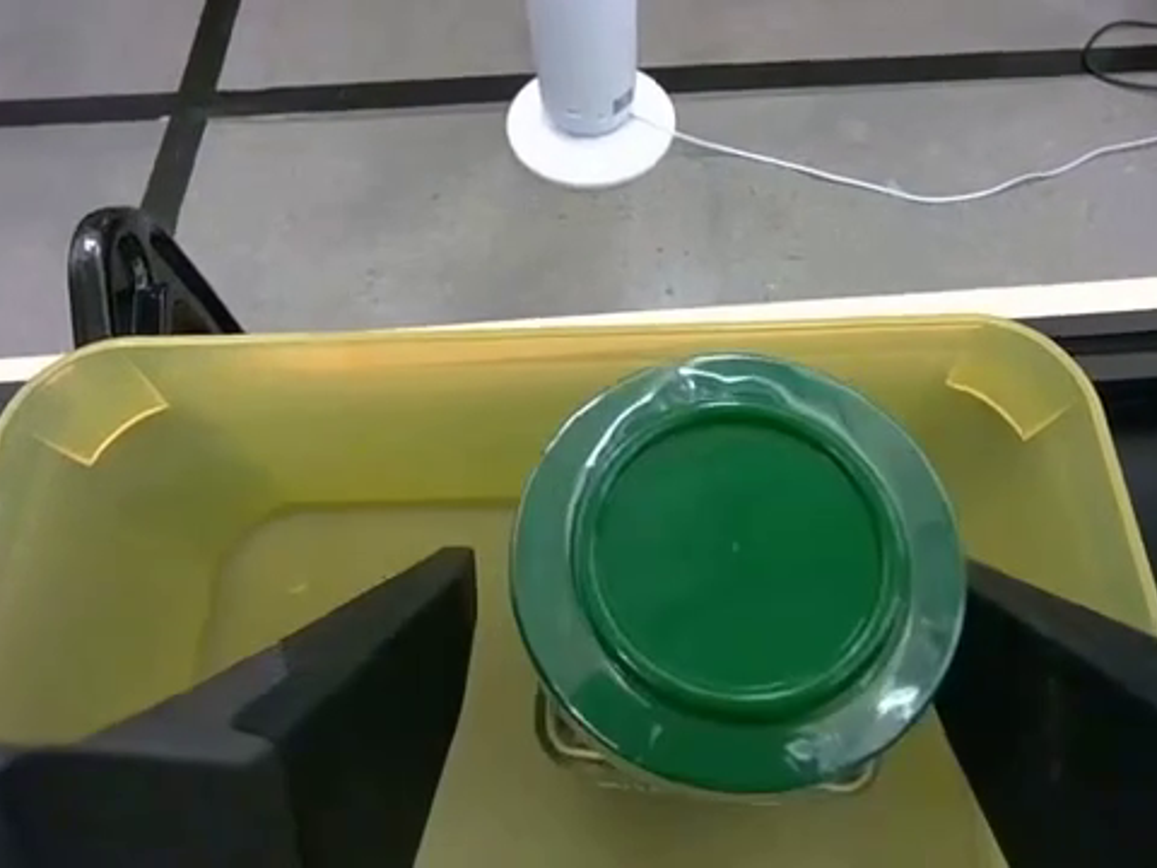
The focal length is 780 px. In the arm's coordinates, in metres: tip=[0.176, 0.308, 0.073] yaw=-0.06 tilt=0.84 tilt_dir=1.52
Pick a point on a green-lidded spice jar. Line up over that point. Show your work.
Green-lidded spice jar: at (738, 562)
Where the gripper would land: (696, 577)
Error right in the image ≈ 0.002 m
Error up in the image ≈ -0.010 m
Image right, in the arm's axes = (cos(yaw), sin(yaw)) = (cos(-0.06), sin(-0.06)) = (0.998, -0.060)
Image up, in the arm's axes = (-sin(yaw), cos(yaw)) = (0.060, 0.998)
Move = error right × image right + error up × image up = 0.002 × (0.998, -0.060) + (-0.010) × (0.060, 0.998) = (0.001, -0.010) m
Target = tip + move = (0.176, 0.308) + (0.001, -0.010) = (0.177, 0.298) m
Length of the move = √(0.001² + (-0.010)²) = 0.010 m
Lined up before moving (within 0.02 m)? 0.010 < 0.02, so yes
